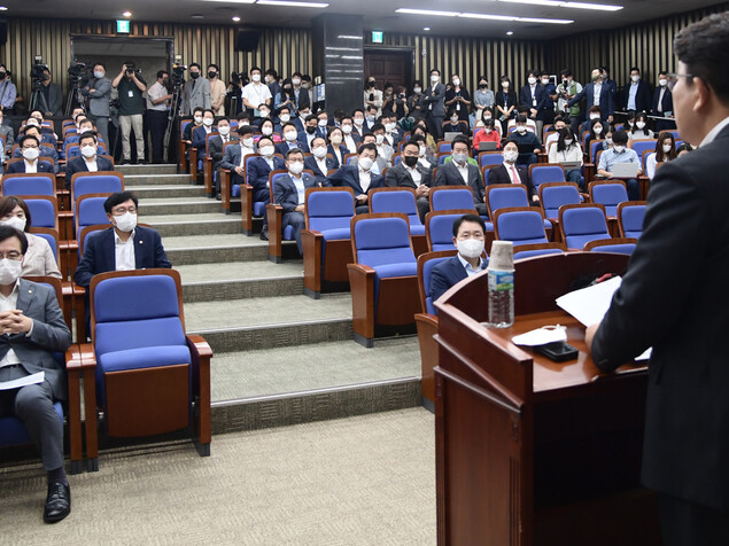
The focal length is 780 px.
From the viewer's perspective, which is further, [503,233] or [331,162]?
[331,162]

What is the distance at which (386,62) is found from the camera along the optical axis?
45.0 ft

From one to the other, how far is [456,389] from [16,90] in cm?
1133

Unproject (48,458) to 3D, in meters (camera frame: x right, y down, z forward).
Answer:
(-1.06, 0.62, 2.57)

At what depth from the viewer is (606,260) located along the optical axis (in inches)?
67.3

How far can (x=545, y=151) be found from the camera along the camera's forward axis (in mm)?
9039

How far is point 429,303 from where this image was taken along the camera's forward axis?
3633 mm

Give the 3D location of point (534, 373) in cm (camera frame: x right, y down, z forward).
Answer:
(28, 17, 131)

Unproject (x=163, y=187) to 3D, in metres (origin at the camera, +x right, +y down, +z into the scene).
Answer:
(-2.01, -0.86, 7.70)

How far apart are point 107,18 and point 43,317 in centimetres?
1013

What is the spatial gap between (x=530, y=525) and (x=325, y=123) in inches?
333

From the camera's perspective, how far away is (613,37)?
518 inches

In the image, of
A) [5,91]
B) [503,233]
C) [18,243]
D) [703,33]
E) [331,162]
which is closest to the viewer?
[703,33]

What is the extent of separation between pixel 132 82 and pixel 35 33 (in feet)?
10.6

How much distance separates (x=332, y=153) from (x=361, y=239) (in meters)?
3.22

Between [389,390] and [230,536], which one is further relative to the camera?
[389,390]

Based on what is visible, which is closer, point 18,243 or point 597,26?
point 18,243

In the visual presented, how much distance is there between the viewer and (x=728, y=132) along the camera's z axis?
43.9 inches

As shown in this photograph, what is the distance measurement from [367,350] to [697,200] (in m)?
3.12

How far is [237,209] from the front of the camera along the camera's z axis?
275 inches

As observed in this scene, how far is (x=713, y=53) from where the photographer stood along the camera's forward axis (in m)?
1.10

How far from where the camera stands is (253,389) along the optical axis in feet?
11.2

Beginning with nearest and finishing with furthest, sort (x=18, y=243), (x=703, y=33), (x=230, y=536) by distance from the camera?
(x=703, y=33) → (x=230, y=536) → (x=18, y=243)
